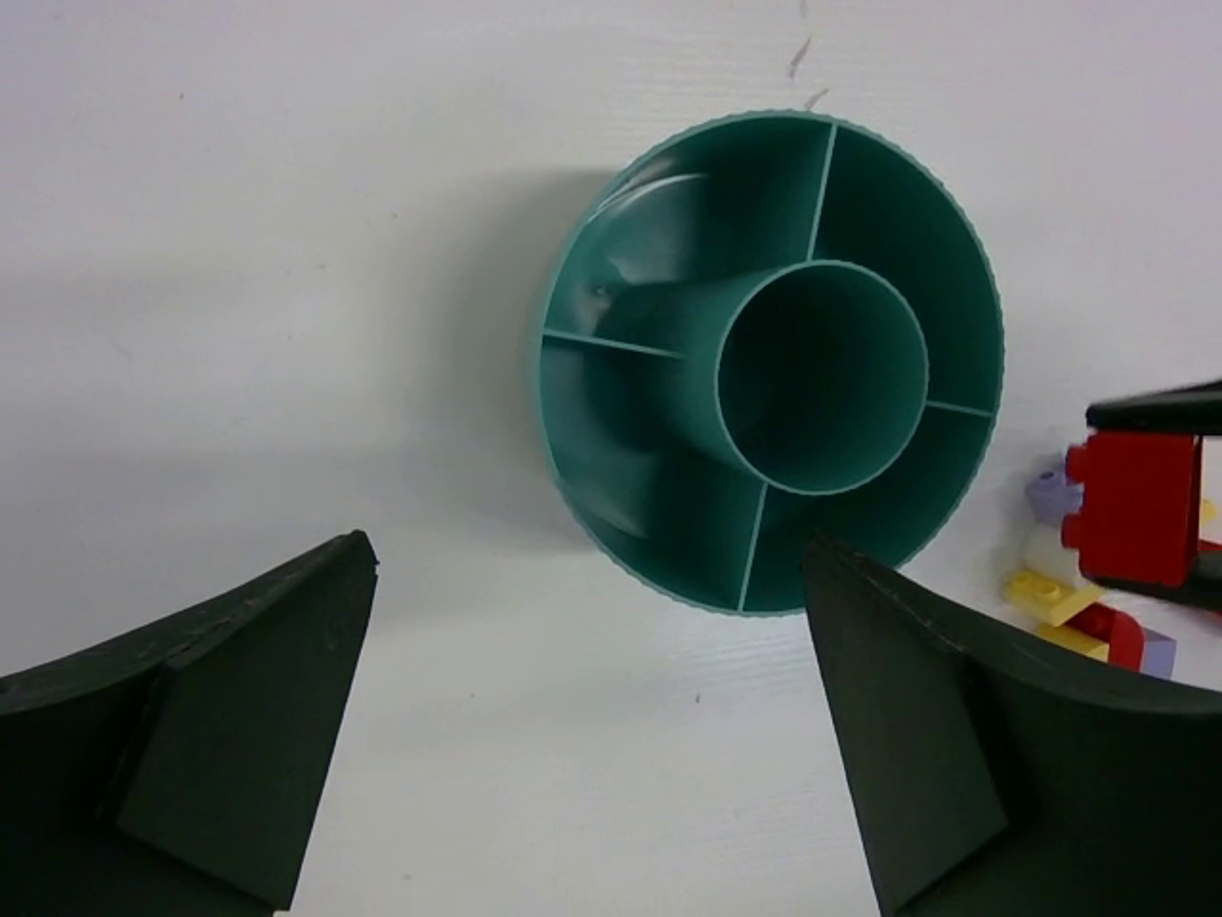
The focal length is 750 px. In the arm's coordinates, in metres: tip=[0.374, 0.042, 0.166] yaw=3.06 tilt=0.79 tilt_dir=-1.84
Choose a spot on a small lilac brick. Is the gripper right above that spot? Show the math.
Small lilac brick: pixel (1159, 648)
Going straight down, the gripper lands at: (527, 468)
Offset right in the picture: about 0.292 m
Offset up in the picture: about -0.091 m
Picture right, in the arm's axes = (cos(yaw), sin(yaw)) = (cos(3.06), sin(3.06)) = (-0.997, 0.082)
Picture up, in the arm's axes = (-sin(yaw), cos(yaw)) = (-0.082, -0.997)
Move = offset right * picture right + offset up * picture up = 0.292 * (-0.997, 0.082) + (-0.091) * (-0.082, -0.997) = (-0.284, 0.115) m
Goal = tip + move = (0.374, 0.042) + (-0.284, 0.115) = (0.090, 0.157) m
Distance to move = sqrt((-0.284)^2 + 0.115^2) = 0.306 m
Lined up (within 0.02 m)? 0.306 >= 0.02, so no
